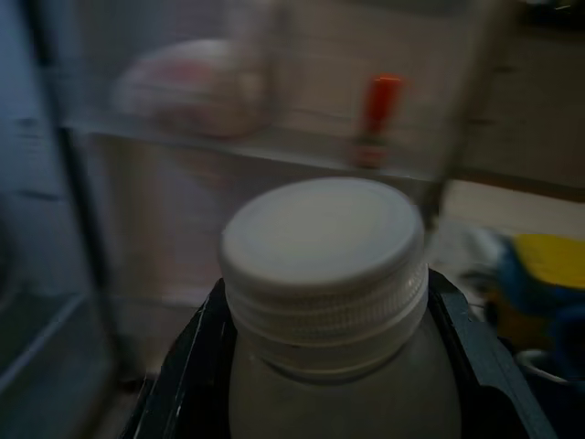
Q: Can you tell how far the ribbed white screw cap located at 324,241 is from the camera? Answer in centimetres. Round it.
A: approximately 6 cm
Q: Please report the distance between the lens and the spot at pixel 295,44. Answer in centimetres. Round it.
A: approximately 32 cm
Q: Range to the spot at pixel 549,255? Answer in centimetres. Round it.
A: approximately 90 cm
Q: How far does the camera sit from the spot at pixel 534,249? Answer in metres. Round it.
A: approximately 0.90 m
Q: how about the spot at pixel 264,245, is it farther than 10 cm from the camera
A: no
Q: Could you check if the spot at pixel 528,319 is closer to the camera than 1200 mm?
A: yes
